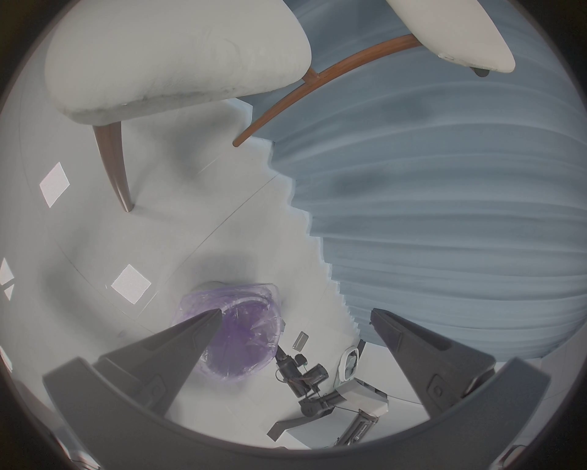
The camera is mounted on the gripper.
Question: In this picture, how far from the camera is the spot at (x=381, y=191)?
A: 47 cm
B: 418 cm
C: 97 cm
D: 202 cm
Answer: A

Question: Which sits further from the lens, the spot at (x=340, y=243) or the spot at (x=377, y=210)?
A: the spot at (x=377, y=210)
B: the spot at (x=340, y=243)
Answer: B

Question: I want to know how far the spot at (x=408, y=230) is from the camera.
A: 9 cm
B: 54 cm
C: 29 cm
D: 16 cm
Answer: B

